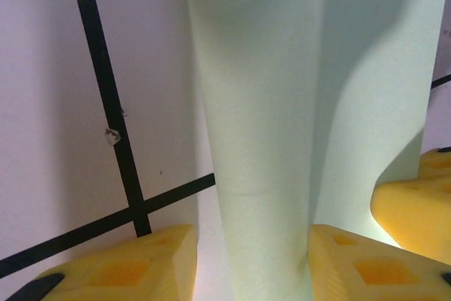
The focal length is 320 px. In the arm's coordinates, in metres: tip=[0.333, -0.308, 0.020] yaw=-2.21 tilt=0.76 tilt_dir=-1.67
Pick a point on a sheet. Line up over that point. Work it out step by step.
Sheet: pixel (313, 86)
Where the gripper would land: (240, 233)
Gap right in the image ≈ 0.024 m
Gap up in the image ≈ 0.044 m
Image right, in the arm's axes = (cos(yaw), sin(yaw)) = (cos(-2.21), sin(-2.21)) = (-0.597, -0.803)
Image up, in the arm's axes = (-sin(yaw), cos(yaw)) = (0.803, -0.597)
Move = gap right · image right + gap up · image up = 0.024 · (-0.597, -0.803) + 0.044 · (0.803, -0.597) = (0.021, -0.046) m
New position = tip + move = (0.333, -0.308) + (0.021, -0.046) = (0.354, -0.354) m
Length of the move = √(0.021² + (-0.046)²) = 0.051 m
Lined up already (within 0.02 m)? 0.051 ≥ 0.02, so no
